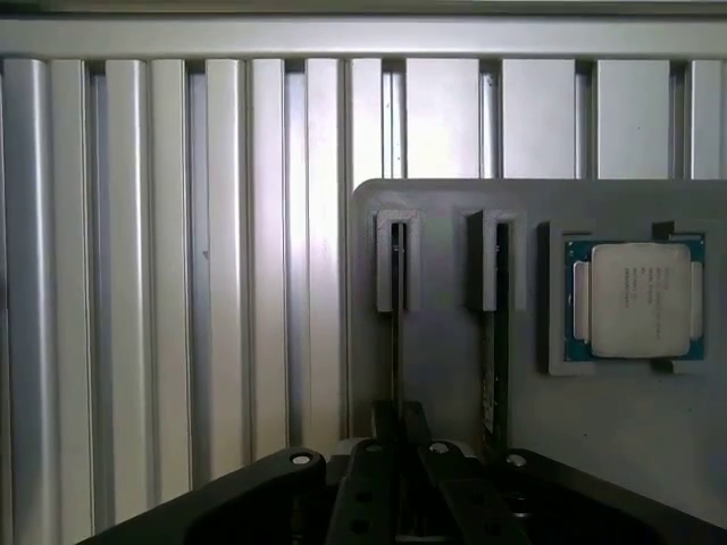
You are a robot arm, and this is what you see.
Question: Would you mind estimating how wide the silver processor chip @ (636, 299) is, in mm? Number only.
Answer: 37

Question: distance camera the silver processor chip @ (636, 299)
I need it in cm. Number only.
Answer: 16.2

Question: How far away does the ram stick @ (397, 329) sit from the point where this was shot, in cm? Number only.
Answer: 16.2

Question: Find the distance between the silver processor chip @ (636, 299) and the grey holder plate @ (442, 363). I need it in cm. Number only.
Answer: 7.5

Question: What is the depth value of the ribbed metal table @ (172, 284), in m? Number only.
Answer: 0.181

